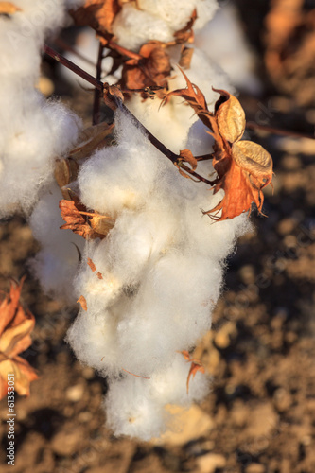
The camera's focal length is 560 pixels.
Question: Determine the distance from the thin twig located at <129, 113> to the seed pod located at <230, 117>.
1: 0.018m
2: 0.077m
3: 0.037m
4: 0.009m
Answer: 3

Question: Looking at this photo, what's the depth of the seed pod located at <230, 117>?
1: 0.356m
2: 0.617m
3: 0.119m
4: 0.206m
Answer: 4

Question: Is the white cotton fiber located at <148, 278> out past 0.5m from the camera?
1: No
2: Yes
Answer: 1

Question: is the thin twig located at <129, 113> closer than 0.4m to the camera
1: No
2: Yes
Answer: 2

